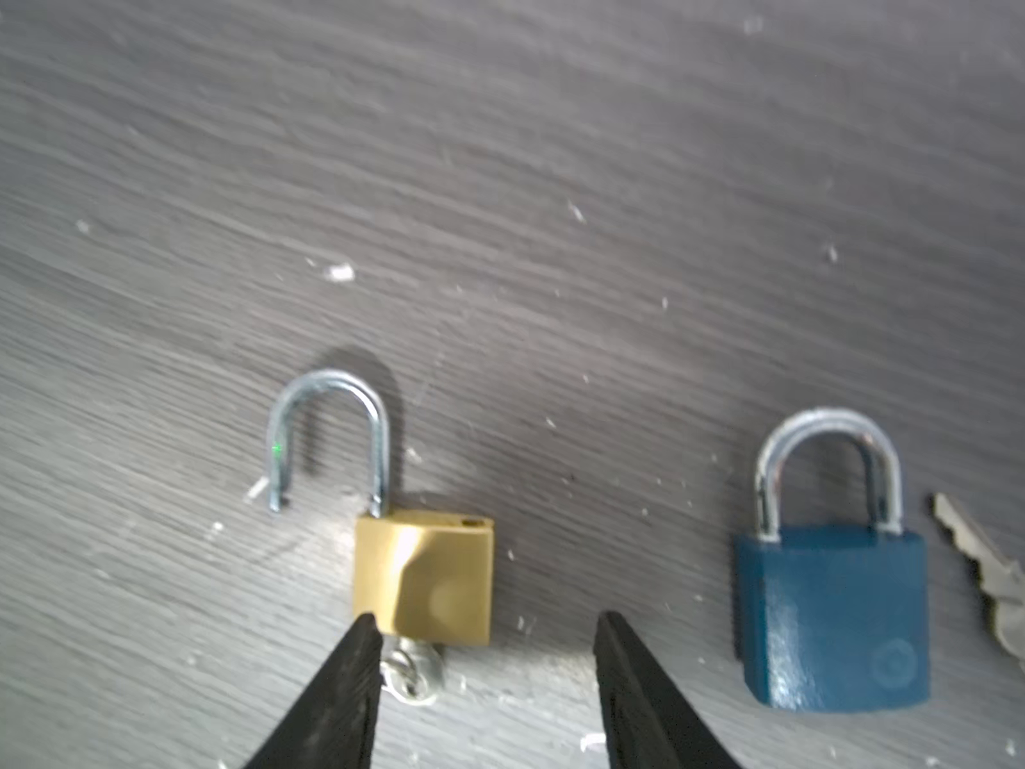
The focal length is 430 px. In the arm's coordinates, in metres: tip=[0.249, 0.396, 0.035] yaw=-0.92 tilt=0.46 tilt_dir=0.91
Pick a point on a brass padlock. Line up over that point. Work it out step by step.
Brass padlock: pixel (422, 583)
Where the gripper would land: (491, 613)
Gap right in the image ≈ -0.017 m
Gap up in the image ≈ 0.006 m
Image right, in the arm's axes = (cos(yaw), sin(yaw)) = (cos(-0.92), sin(-0.92)) = (0.606, -0.796)
Image up, in the arm's axes = (-sin(yaw), cos(yaw)) = (0.796, 0.606)
Move = gap right * image right + gap up * image up = -0.017 * (0.606, -0.796) + 0.006 * (0.796, 0.606) = (-0.006, 0.017) m
Target = tip + move = (0.249, 0.396) + (-0.006, 0.017) = (0.243, 0.413) m
Length of the move = sqrt((-0.006)^2 + 0.017^2) = 0.018 m
Lined up already (within 0.02 m)? 0.018 < 0.02, so yes
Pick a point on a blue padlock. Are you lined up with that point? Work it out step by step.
Blue padlock: pixel (832, 586)
Where the gripper would land: (491, 613)
Gap right in the image ≈ 0.075 m
Gap up in the image ≈ 0.009 m
Image right, in the arm's axes = (cos(yaw), sin(yaw)) = (cos(-0.92), sin(-0.92)) = (0.606, -0.796)
Image up, in the arm's axes = (-sin(yaw), cos(yaw)) = (0.796, 0.606)
Move = gap right * image right + gap up * image up = 0.075 * (0.606, -0.796) + 0.009 * (0.796, 0.606) = (0.053, -0.054) m
Target = tip + move = (0.249, 0.396) + (0.053, -0.054) = (0.302, 0.342) m
Length of the move = sqrt(0.053^2 + (-0.054)^2) = 0.076 m
Lined up (within 0.02 m)? 0.076 >= 0.02, so no
